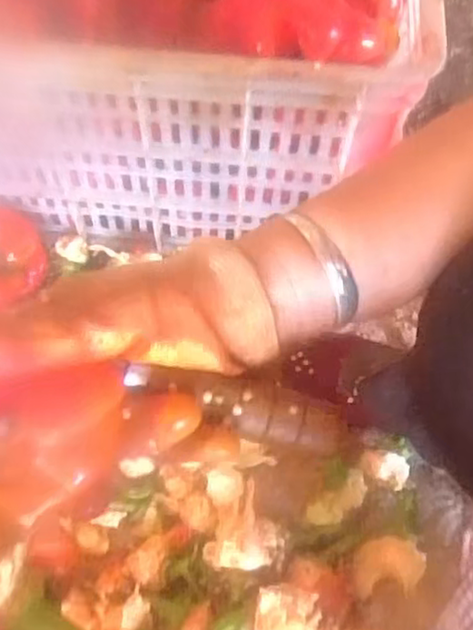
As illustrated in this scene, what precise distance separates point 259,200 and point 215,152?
89 mm

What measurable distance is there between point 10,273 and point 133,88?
9.87 inches

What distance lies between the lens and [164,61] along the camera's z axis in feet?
1.502

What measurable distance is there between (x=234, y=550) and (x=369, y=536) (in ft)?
0.422

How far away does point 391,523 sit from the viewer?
59.4cm

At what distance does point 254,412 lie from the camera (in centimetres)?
28.1

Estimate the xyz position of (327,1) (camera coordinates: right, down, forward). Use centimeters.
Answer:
(6.6, -23.1, 47.6)

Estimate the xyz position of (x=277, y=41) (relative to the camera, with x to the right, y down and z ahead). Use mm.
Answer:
(28, -190, 450)

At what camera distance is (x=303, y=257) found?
29.4 centimetres

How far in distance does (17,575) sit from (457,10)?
0.941 metres

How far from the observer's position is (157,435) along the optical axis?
0.871 ft

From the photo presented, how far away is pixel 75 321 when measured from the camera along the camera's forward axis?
9.59 inches

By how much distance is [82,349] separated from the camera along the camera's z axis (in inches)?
9.60

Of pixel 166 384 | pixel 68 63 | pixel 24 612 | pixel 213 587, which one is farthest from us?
pixel 213 587

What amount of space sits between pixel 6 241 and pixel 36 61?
24.3 centimetres

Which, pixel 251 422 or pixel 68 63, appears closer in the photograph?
pixel 251 422

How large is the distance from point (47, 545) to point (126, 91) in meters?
0.336

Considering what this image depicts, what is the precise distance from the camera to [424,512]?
0.613m

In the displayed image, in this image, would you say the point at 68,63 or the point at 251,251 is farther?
the point at 68,63

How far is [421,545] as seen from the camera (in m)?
0.584

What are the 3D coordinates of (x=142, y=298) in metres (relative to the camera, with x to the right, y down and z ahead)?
(-0.036, -0.007, 0.255)

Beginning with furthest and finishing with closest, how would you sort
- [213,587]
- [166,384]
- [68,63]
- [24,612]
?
[213,587]
[68,63]
[166,384]
[24,612]

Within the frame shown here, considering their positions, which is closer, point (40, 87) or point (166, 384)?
point (166, 384)
